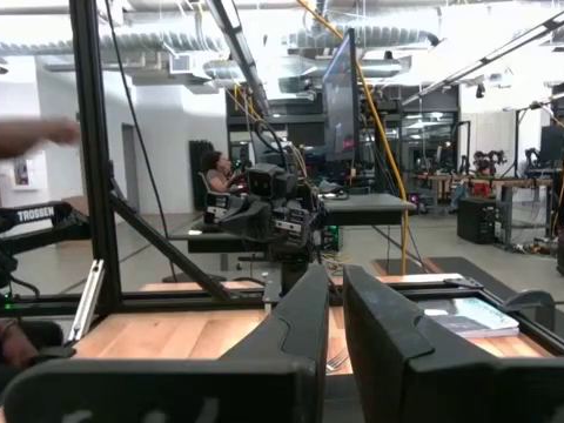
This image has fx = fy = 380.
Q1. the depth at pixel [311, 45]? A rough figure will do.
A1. ~449 cm

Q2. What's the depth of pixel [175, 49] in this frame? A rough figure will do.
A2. ~440 cm

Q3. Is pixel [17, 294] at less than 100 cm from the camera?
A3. yes

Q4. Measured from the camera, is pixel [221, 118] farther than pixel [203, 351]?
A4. yes

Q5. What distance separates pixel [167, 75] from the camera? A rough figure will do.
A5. ~507 cm

